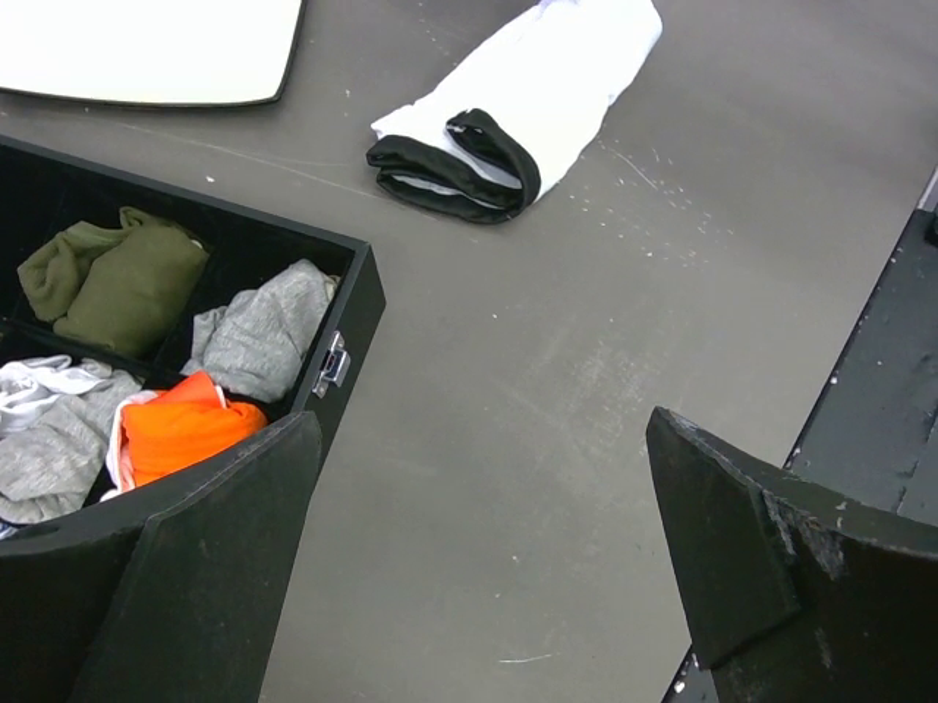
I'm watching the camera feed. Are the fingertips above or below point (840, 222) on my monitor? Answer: below
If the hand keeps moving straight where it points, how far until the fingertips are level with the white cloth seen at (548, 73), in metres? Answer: 0.311 m
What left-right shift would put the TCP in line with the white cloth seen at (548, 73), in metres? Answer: right by 0.045 m
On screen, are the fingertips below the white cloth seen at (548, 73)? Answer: yes
